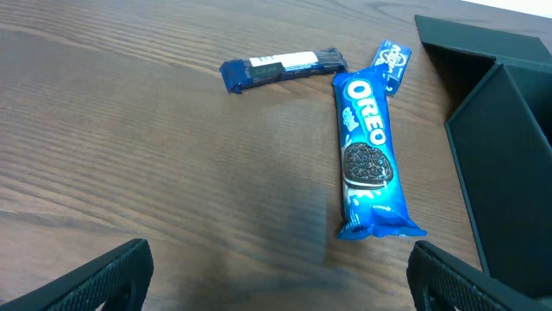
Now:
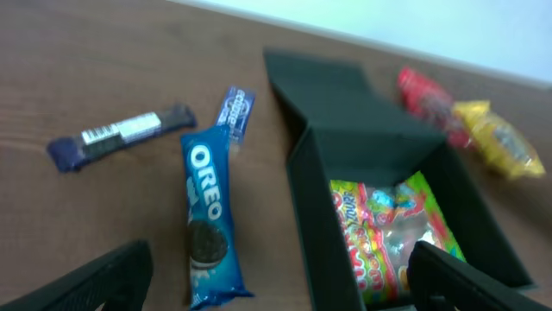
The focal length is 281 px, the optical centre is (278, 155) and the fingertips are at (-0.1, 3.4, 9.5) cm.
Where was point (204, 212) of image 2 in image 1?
[366, 137]
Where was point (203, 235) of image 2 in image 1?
[366, 156]
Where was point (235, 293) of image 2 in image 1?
[403, 221]
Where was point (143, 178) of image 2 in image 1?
[296, 108]
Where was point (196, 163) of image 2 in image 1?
[354, 95]
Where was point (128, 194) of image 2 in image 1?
[282, 120]
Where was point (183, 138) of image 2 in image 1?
[337, 77]
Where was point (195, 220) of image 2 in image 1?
[355, 143]
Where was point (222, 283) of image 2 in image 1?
[389, 206]
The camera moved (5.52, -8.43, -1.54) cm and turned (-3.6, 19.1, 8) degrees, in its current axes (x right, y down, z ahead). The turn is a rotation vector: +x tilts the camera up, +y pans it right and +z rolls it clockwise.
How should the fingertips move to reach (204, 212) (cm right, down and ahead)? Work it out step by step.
Same point in image 1: (366, 137)
Lens distortion: small
Corrected for the turn = (366, 137) rotated by (3.6, -19.1, -8) degrees = (266, 115)
Parallax in y = 115 - 212 = -97 px
Pixels from centre = 115 - 155 = -40 px
Depth = (focal length * move down - pixels from centre * move ahead) / parallax = (281 * (-8.43) - (-40) * (-1.54)) / (-97) = (-2368.83 - 61.6) / (-97) = -2430.43 / (-97) = 25.1 cm
Right of the camera = (x - centre x) * depth / focal length = (204 - 278) * 25.1 / 281 = -6.6 cm
Down from the camera = (y - centre y) * depth / focal length = (212 - 155) * 25.1 / 281 = 5.1 cm
Offset = (right, down, depth) - fingertips = (-6.6, 5.1, 25.1) - (-0.1, 3.4, 9.5) = (-6.5, 1.7, 15.6) cm
Between the fingers? no
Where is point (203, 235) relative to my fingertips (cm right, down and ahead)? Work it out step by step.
Same point in image 1: (366, 156)
Lens distortion: small
Corrected for the turn = (366, 156) rotated by (3.6, -19.1, -8) degrees = (268, 133)
Parallax in y = 133 - 235 = -102 px
Pixels from centre = 133 - 155 = -22 px
Depth = (focal length * move down - pixels from centre * move ahead) / parallax = (281 * (-8.43) - (-22) * (-1.54)) / (-102) = (-2368.83 - 33.88) / (-102) = -2402.71 / (-102) = 23.6 cm
Right of the camera = (x - centre x) * depth / focal length = (203 - 278) * 23.6 / 281 = -6.3 cm
Down from the camera = (y - centre y) * depth / focal length = (235 - 155) * 23.6 / 281 = 6.7 cm
Offset = (right, down, depth) - fingertips = (-6.3, 6.7, 23.6) - (-0.1, 3.4, 9.5) = (-6.2, 3.3, 14.1) cm
Between the fingers? no
